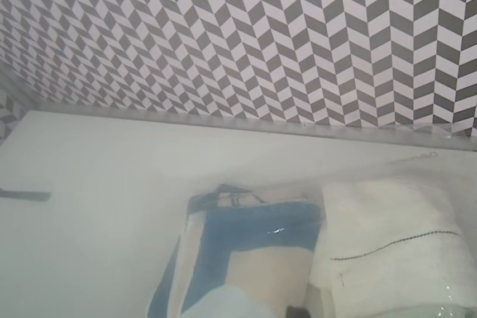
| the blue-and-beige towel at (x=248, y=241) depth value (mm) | 438 |
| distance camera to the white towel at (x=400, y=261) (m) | 0.361 |
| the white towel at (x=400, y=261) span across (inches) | 5.2 |
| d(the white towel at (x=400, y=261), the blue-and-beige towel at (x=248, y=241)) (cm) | 16.5 |
